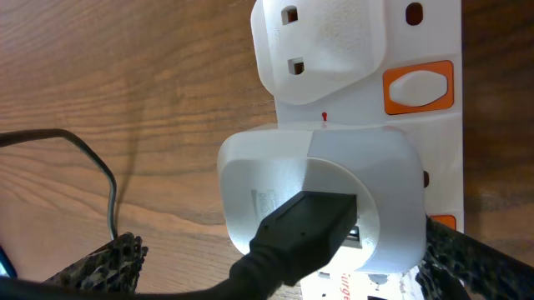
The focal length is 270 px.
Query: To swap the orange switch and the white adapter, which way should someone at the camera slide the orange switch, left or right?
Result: Left
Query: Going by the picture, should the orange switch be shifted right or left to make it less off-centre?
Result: Left
